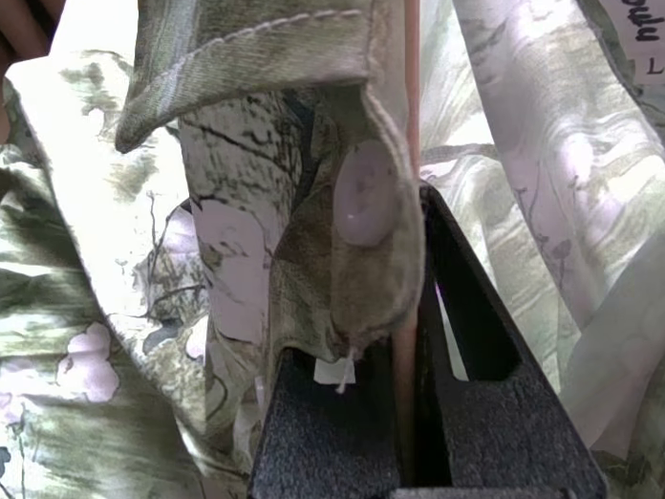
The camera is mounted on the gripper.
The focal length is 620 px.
The picture puts the spot at pixel (88, 466) at a depth of 321 mm.
The z-distance from the camera to the spot at pixel (91, 283) is 353 mm.
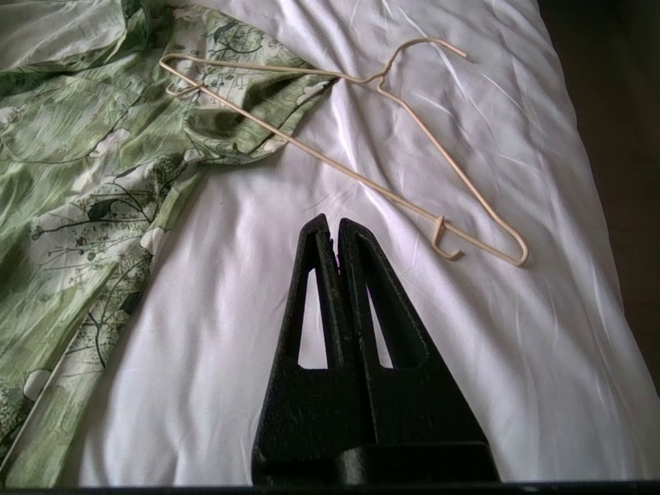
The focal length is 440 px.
The picture puts the spot at pixel (178, 471) at a depth of 265 mm.
The z-distance from the camera to the spot at pixel (553, 233) is 376 mm.
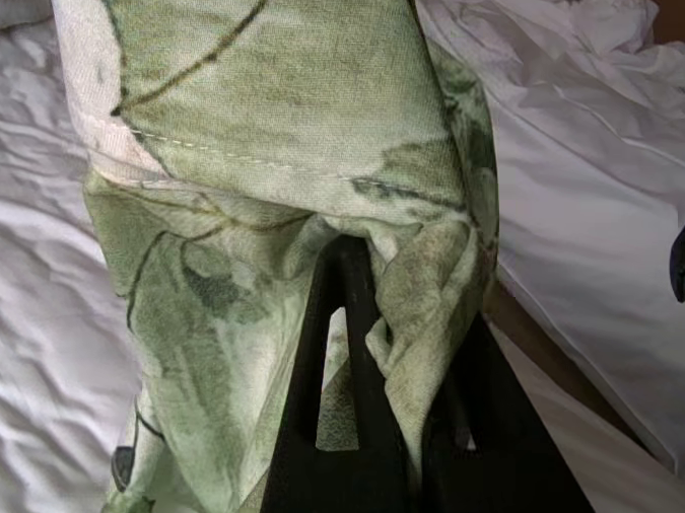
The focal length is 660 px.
The picture puts the spot at pixel (540, 228) at a depth of 1237 mm.
The z-distance from the camera to the spot at pixel (670, 120) is 1345 mm.
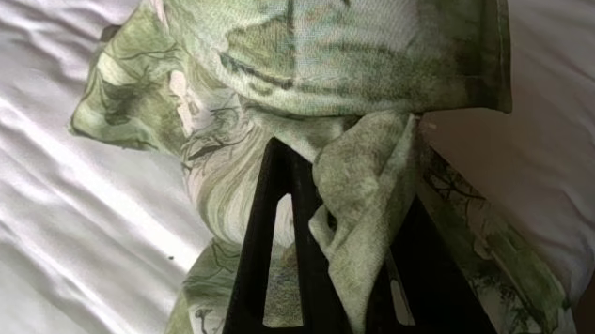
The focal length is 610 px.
The picture puts the spot at pixel (37, 93) at a depth of 461 mm.
The z-distance from the camera to the spot at pixel (532, 309) is 460 mm.
